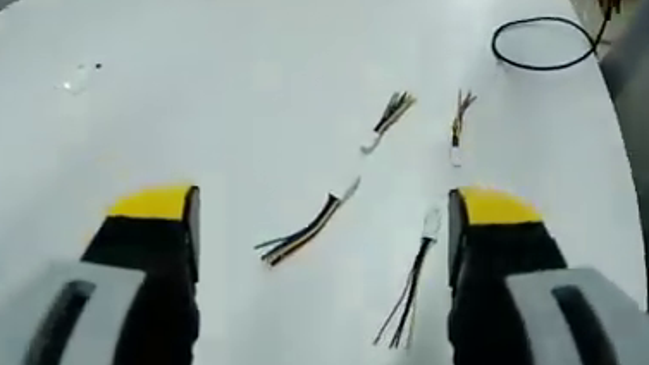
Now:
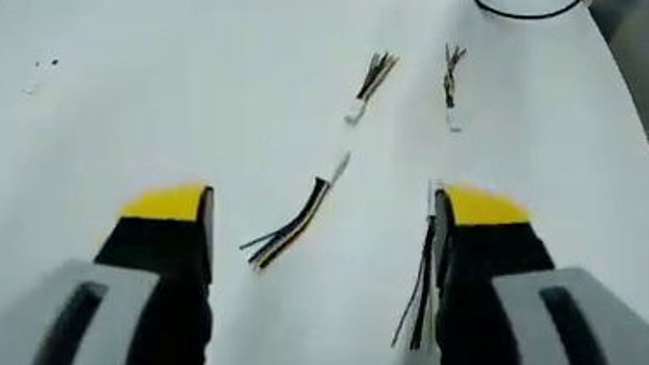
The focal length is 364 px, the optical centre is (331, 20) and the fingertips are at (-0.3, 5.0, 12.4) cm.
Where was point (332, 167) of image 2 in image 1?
[343, 187]
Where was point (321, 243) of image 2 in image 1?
[327, 252]
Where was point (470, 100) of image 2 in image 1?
[475, 141]
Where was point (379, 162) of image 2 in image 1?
[386, 188]
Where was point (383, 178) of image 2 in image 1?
[387, 202]
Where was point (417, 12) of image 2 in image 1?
[440, 56]
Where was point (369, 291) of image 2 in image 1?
[364, 297]
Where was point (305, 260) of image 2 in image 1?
[312, 265]
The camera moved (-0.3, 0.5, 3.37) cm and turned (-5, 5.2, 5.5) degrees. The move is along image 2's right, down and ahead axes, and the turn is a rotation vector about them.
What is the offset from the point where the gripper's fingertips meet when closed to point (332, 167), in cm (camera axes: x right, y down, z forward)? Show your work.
In image 1: (343, 187)
Lens distortion: too large to triangulate
Depth ~ 21.5 cm
Right of the camera ~ 0.0 cm
Down from the camera ~ 9.2 cm
From the fingertips = (right, down, depth) - fingertips = (0.0, 9.2, 21.5) - (-0.3, 5.0, 12.4) = (0.3, 4.2, 9.1) cm
Is that point where the fingertips would close? no
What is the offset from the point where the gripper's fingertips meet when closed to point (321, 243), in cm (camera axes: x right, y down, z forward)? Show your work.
In image 1: (327, 252)
Lens distortion: too large to triangulate
Depth ~ 17.0 cm
Right of the camera ~ -0.6 cm
Down from the camera ~ 12.1 cm
From the fingertips = (right, down, depth) - fingertips = (-0.6, 12.1, 17.0) - (-0.3, 5.0, 12.4) = (-0.3, 7.1, 4.6) cm
Is that point where the fingertips would close? no
